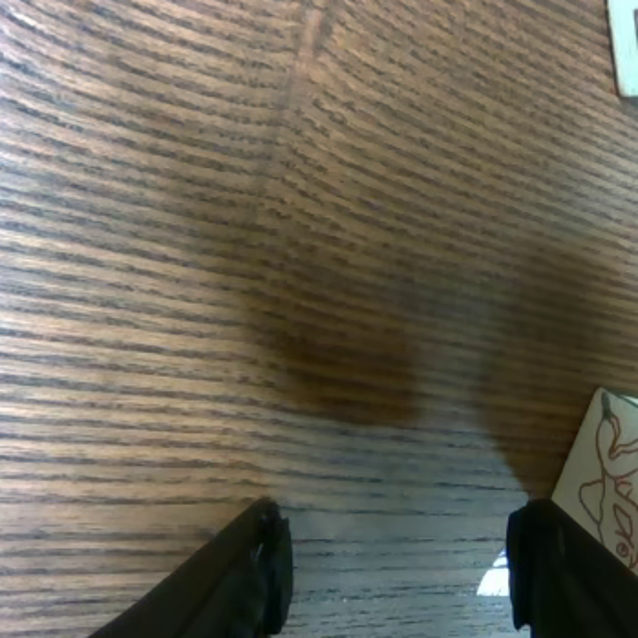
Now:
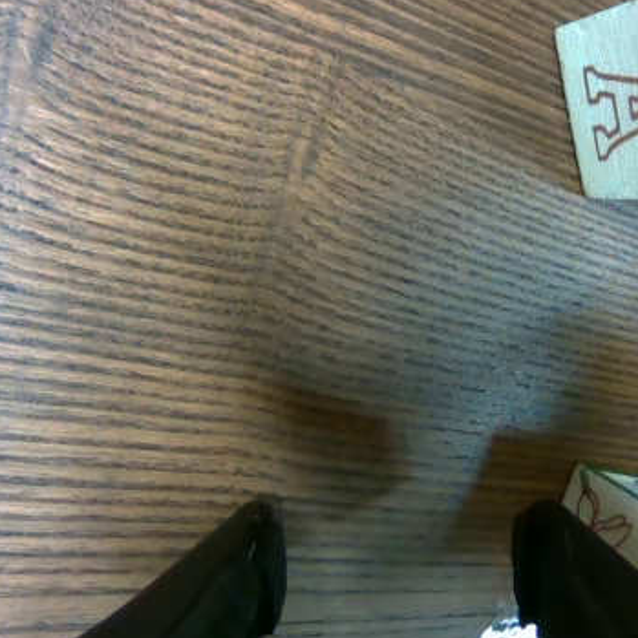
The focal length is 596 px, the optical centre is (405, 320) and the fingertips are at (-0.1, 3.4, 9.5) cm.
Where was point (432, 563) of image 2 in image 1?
[445, 485]
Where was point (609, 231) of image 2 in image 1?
out of view
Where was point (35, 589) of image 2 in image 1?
[31, 496]
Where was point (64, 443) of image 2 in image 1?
[57, 340]
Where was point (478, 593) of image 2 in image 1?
[491, 518]
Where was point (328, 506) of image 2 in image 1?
[338, 421]
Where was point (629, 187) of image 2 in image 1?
out of view
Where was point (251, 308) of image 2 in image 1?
[257, 200]
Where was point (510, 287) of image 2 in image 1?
[537, 194]
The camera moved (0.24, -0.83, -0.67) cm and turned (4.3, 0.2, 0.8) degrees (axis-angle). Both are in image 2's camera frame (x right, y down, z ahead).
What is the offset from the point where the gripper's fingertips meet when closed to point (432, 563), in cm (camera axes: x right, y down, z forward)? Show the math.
In image 1: (445, 485)
Lens distortion: small
With the camera's turn undone = (445, 485) rotated by (-4.3, -0.2, -0.8) degrees = (447, 534)
Shift in y = 534 - 563 = -29 px
Pixels from centre = 534 - 320 = 214 px
Depth = (focal length * move down - pixels from centre * move ahead) / shift = (596 * (-0.83) - 214 * (-0.67)) / (-29) = (-494.68 - (-143.38)) / (-29) = -351.3 / (-29) = 12.1 cm
Right of the camera = (x - centre x) * depth / focal length = (432 - 405) * 12.1 / 596 = 0.5 cm
Down from the camera = (y - centre y) * depth / focal length = (563 - 320) * 12.1 / 596 = 4.9 cm
Offset = (right, down, depth) - fingertips = (0.5, 4.9, 12.1) - (-0.1, 3.4, 9.5) = (0.6, 1.5, 2.6) cm
Would the fingertips close on that exact spot? no
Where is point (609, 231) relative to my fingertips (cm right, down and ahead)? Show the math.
In image 1: out of view, so can't triangulate
Depth ≈ 11.7 cm
Right of the camera = (x - centre x) * depth / focal length = (609 - 405) * 11.7 / 596 = 4.0 cm
Down from the camera = (y - centre y) * depth / focal length = (231 - 320) * 11.7 / 596 = -1.7 cm
Offset = (right, down, depth) - fingertips = (4.0, -1.7, 11.7) - (-0.1, 3.4, 9.5) = (4.1, -5.1, 2.2) cm
Would the fingertips close on that exact spot? no
